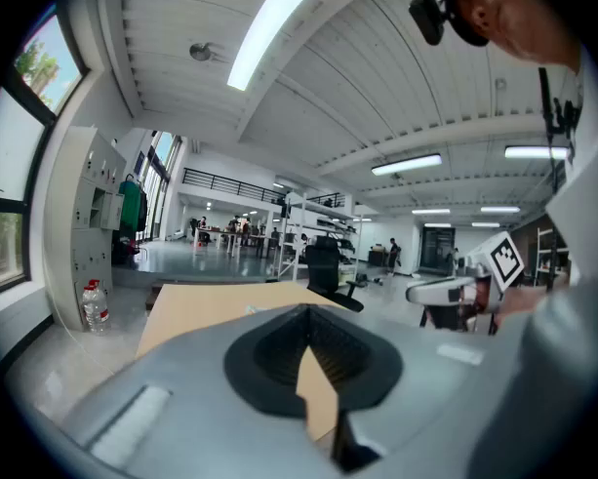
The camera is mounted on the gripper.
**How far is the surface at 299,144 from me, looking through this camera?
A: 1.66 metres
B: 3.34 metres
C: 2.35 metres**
C

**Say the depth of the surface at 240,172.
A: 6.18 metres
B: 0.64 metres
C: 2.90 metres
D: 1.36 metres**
A

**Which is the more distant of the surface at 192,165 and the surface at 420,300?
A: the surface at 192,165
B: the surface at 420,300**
A

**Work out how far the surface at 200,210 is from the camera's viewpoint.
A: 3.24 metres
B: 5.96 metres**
B

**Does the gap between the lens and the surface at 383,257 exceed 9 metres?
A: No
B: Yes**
A

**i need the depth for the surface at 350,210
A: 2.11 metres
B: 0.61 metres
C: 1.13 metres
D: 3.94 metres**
D

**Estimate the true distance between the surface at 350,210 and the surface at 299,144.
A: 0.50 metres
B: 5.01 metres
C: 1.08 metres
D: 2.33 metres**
D

